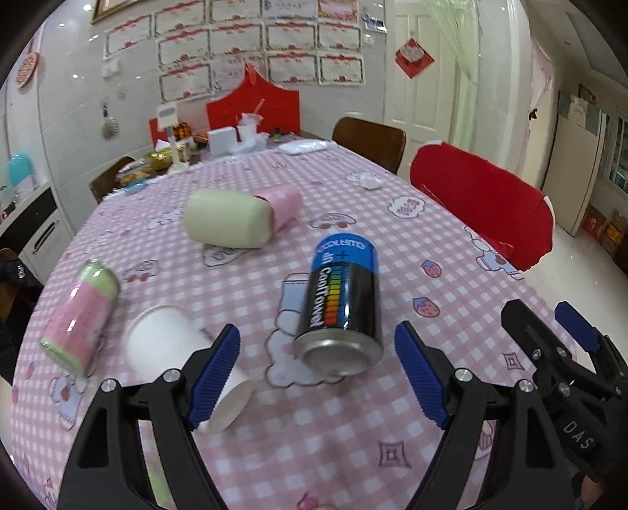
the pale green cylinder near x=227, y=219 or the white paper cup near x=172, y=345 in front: the white paper cup
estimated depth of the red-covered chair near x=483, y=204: 47.7cm
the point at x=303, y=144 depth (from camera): 68.3cm
